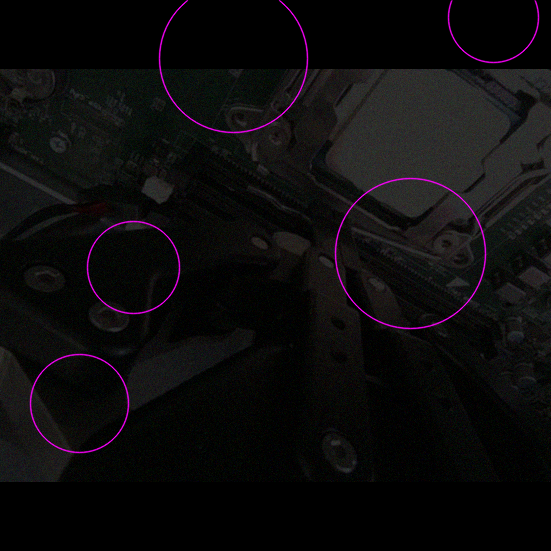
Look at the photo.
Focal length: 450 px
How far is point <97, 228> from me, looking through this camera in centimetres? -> Its depth is about 17.7 centimetres.
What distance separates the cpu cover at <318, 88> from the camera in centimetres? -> It's 12.7 centimetres away.
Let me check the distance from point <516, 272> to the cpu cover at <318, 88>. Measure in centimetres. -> Looks like 9.6 centimetres.
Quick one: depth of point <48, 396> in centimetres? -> It's roughly 6.8 centimetres from the lens.
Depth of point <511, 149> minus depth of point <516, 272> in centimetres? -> -3.1 centimetres.
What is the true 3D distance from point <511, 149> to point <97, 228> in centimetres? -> I get 14.9 centimetres.
